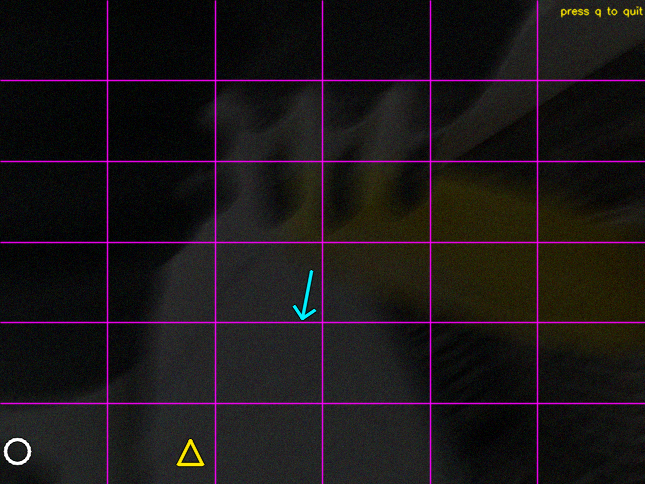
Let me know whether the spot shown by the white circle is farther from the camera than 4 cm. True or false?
true
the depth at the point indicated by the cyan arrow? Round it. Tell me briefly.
I'd estimate 52 cm.
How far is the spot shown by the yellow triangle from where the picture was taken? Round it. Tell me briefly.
It's about 50 cm away.
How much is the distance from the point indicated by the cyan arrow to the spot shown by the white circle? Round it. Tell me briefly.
Best guess: 47 cm.
